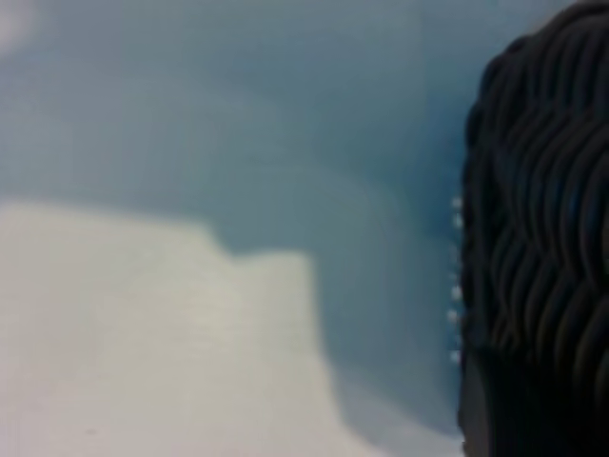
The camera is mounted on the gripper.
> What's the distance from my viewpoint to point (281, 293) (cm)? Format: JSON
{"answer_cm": 13.8}
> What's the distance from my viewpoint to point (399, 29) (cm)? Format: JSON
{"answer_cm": 12.1}
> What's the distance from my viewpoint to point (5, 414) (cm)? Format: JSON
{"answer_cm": 13.1}
